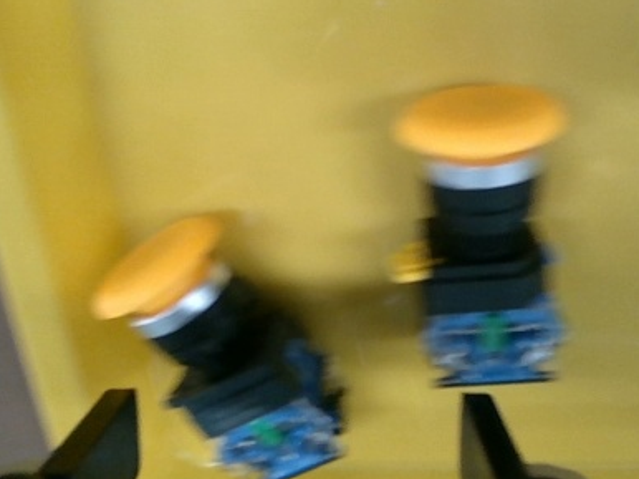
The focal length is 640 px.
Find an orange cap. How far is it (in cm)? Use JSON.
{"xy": [168, 266], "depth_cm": 17.6}
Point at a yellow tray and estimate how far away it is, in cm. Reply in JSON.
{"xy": [186, 14], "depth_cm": 17.3}
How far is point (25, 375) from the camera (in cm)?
22.5
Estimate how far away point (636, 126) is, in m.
0.176
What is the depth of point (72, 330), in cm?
18.0
